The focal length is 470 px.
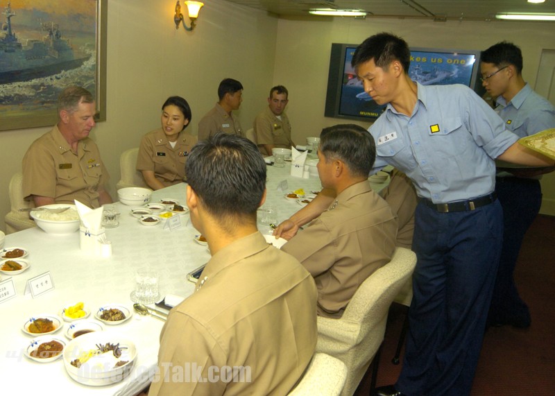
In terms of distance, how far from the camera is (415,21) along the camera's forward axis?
22.2 ft

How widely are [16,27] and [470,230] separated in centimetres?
340

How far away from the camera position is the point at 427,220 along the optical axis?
7.81 ft

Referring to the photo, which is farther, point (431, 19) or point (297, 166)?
point (431, 19)

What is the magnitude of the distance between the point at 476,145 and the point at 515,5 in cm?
371

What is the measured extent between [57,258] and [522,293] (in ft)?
12.7

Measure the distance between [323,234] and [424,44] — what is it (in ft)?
18.8

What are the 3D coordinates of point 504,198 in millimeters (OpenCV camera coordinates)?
(1536, 5, 3193)

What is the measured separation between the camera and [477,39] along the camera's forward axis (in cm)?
650

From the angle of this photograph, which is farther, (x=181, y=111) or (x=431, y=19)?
(x=431, y=19)

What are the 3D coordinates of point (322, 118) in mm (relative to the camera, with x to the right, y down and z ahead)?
(731, -1284, 7578)

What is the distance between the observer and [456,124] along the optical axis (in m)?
2.20

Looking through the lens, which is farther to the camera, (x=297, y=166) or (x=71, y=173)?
(x=297, y=166)

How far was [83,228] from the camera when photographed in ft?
6.89

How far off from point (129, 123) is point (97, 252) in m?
3.10

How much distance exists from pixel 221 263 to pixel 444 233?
4.92 feet

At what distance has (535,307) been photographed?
396 centimetres

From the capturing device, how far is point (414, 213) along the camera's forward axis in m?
2.76

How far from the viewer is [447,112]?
7.29 ft

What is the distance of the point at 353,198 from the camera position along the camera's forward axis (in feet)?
6.64

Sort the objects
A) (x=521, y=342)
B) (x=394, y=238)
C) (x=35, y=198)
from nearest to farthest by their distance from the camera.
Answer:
(x=394, y=238) < (x=35, y=198) < (x=521, y=342)

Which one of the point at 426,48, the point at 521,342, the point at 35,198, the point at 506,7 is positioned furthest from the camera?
the point at 426,48

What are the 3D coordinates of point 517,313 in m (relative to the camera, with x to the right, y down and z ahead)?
(1.81, 0.87, 3.54)
